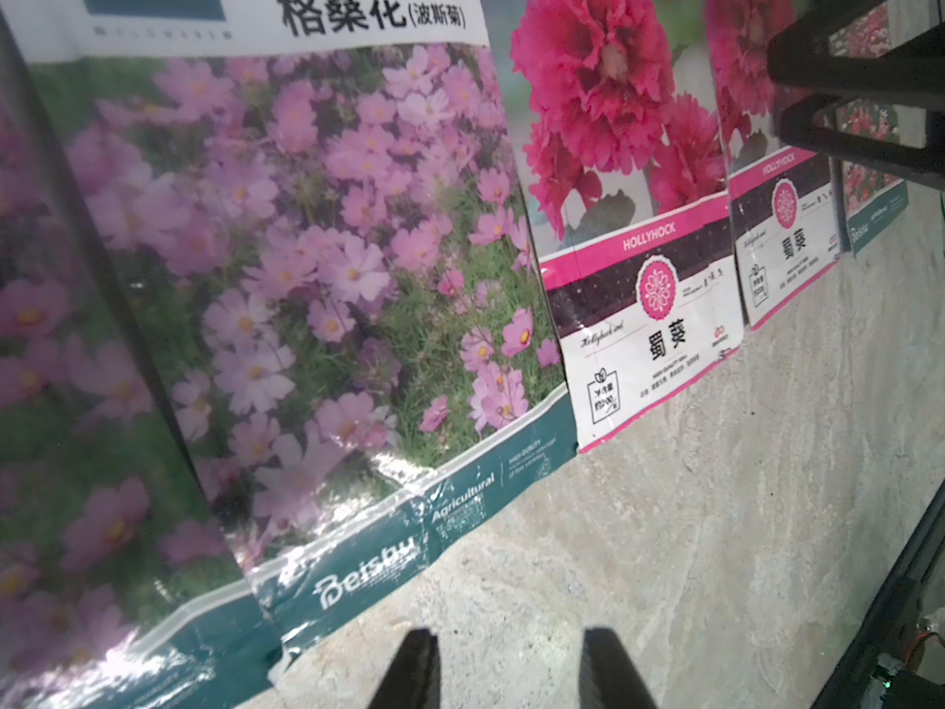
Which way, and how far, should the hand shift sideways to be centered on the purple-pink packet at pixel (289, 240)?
left 5.3 centimeters
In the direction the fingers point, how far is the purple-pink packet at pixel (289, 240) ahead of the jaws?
6.1 centimeters
